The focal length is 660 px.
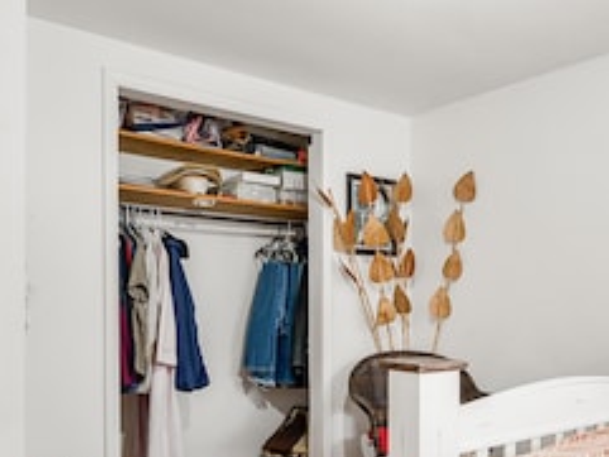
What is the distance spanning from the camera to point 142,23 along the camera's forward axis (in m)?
2.90

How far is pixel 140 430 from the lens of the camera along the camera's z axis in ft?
11.9

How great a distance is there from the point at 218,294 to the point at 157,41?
1470 mm

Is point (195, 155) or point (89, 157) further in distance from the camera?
point (195, 155)

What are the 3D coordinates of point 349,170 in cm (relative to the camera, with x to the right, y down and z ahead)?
(29, -30, 369)

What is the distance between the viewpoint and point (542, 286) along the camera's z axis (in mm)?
2978

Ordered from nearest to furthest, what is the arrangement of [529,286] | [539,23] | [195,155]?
[539,23], [529,286], [195,155]

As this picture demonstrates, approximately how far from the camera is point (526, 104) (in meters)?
3.17

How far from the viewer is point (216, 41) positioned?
3.00 metres

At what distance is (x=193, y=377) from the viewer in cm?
361

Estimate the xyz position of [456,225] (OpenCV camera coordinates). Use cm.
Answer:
(83, -1, 343)

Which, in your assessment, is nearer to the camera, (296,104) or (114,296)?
(114,296)

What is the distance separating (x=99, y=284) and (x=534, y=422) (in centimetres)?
191

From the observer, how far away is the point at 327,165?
142 inches

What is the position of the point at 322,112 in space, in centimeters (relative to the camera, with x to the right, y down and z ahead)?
(14, -59, 360)

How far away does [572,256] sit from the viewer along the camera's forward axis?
112 inches

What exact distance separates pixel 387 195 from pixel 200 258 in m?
1.12

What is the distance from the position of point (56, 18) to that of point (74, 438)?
165 cm

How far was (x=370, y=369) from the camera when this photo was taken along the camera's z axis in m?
3.34

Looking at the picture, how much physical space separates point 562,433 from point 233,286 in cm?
247

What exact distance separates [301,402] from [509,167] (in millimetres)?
1941

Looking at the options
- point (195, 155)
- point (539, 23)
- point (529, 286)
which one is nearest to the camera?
point (539, 23)
